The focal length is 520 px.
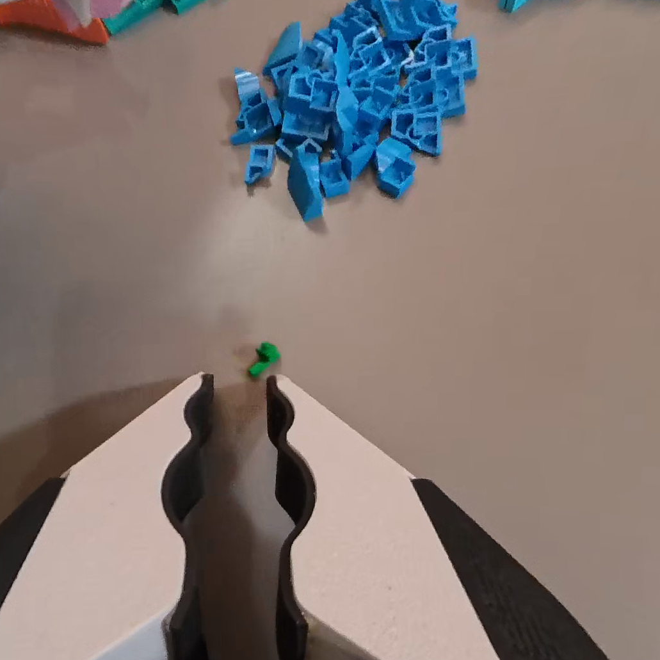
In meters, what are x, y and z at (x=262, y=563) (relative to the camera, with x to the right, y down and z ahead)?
(-0.019, 0.064, 0.131)

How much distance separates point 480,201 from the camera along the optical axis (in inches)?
7.29

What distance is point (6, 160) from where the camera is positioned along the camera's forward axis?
197 mm

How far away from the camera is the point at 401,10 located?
0.696ft

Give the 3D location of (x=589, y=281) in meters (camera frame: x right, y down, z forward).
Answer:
(0.072, -0.011, 0.171)

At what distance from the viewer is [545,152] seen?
0.193 metres

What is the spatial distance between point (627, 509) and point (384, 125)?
142 mm

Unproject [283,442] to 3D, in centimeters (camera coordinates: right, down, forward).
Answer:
(-1.0, 2.4, 10.3)

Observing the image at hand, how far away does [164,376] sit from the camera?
15.6 cm

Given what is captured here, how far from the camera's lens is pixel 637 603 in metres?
0.129

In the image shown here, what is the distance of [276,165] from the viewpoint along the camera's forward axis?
7.61 inches

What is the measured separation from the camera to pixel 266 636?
0.400 ft

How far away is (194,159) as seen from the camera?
196 mm
